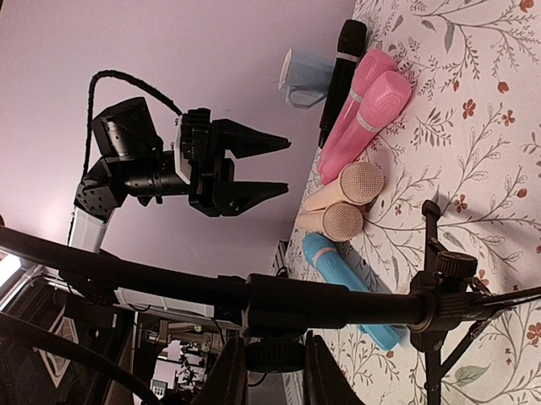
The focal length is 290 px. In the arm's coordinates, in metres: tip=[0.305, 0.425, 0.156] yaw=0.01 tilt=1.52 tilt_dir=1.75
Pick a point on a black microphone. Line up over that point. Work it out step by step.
Black microphone: at (346, 69)
Where the gripper would land: (510, 340)
Error right in the image ≈ 0.056 m (measured parallel to the ground, though from here the point appears left of the landing spot)
Error up in the image ≈ 0.431 m
Image right, in the arm's axes = (cos(yaw), sin(yaw)) = (cos(0.01), sin(0.01)) = (1.000, 0.010)
Image up, in the arm's axes = (-sin(yaw), cos(yaw)) = (-0.010, 1.000)
Move = error right × image right + error up × image up = 0.056 × (1.000, 0.010) + 0.431 × (-0.010, 1.000) = (0.052, 0.432) m
Target = tip + move = (0.305, 0.425) + (0.052, 0.432) = (0.357, 0.857) m
Length of the move = √(0.052² + 0.432²) = 0.435 m
Already lined up (within 0.02 m)? 0.435 ≥ 0.02, so no
